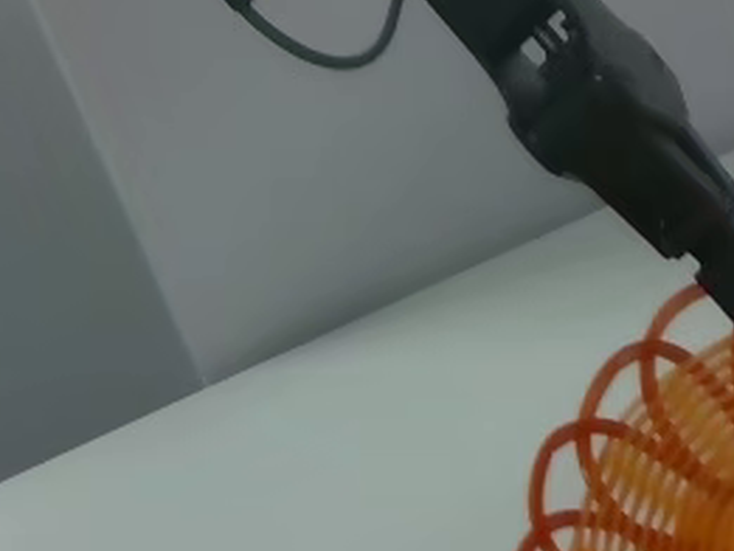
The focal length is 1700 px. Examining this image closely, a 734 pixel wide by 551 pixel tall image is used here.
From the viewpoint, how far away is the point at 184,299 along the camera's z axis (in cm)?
86.2

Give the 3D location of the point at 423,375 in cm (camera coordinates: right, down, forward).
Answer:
(2.5, 4.5, 75.8)

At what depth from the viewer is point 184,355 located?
0.893 metres

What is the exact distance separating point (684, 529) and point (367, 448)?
32.6 cm

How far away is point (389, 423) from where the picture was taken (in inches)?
28.32

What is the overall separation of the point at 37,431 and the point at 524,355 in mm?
582

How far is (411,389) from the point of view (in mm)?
747

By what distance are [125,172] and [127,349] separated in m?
0.395

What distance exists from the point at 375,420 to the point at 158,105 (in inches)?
8.22

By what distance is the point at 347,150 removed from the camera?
2.821 feet

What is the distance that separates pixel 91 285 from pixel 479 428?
577mm

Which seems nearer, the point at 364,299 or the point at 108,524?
the point at 108,524

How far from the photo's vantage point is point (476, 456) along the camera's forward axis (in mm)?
657

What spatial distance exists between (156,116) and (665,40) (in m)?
0.263

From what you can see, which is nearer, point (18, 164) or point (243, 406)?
point (243, 406)

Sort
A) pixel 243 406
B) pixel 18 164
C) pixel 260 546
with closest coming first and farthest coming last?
pixel 260 546 < pixel 243 406 < pixel 18 164

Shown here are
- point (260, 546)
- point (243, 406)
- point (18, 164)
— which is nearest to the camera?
point (260, 546)

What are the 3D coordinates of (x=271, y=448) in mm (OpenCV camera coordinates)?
(-42, 76, 746)

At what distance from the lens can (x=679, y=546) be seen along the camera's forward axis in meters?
0.388

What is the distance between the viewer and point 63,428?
1.226 metres

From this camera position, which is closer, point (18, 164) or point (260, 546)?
point (260, 546)

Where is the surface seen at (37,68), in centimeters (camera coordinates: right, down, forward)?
(-22.0, -13.8, 115.7)

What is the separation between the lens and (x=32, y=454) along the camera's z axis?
122.7 cm
